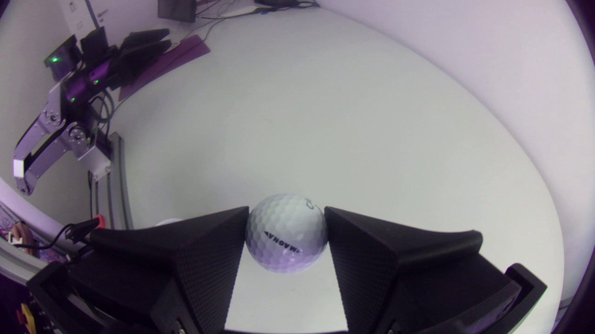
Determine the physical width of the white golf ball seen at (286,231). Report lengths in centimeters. 4.9 centimeters.
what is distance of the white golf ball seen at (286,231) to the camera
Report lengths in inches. 4.5 inches.
